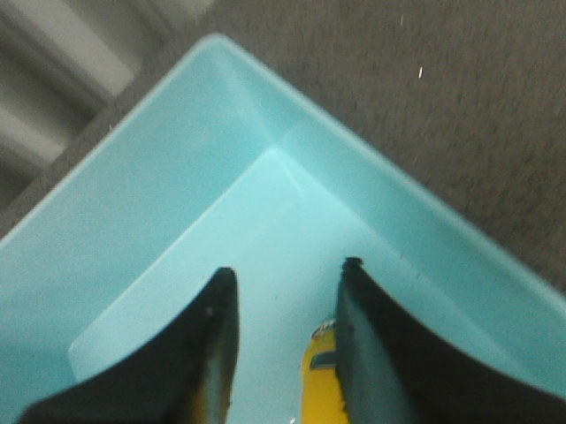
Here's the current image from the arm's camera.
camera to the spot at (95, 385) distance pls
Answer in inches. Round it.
~2 inches.
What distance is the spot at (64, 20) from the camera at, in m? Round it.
~0.35 metres.
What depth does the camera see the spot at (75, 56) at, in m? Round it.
~0.38 metres.
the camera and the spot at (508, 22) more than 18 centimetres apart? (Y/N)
Y.
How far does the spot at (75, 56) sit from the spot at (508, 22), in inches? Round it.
~14 inches.
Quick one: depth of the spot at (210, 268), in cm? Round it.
~30 centimetres.
